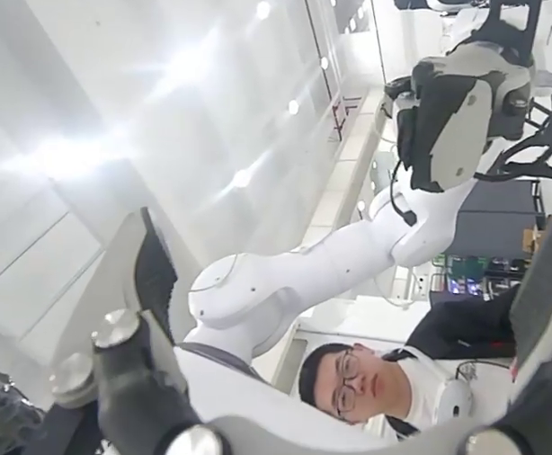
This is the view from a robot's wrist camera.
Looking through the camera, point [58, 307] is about 4.94 m away.
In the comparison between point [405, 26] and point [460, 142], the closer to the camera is point [460, 142].
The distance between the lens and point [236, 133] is 5.31 m.
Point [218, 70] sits 5.00 m from the camera.
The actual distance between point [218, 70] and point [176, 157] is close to 1.22 m.
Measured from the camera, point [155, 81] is 4.55 m away.
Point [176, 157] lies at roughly 4.87 m from the camera.
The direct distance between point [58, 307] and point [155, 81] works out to 2.64 m.
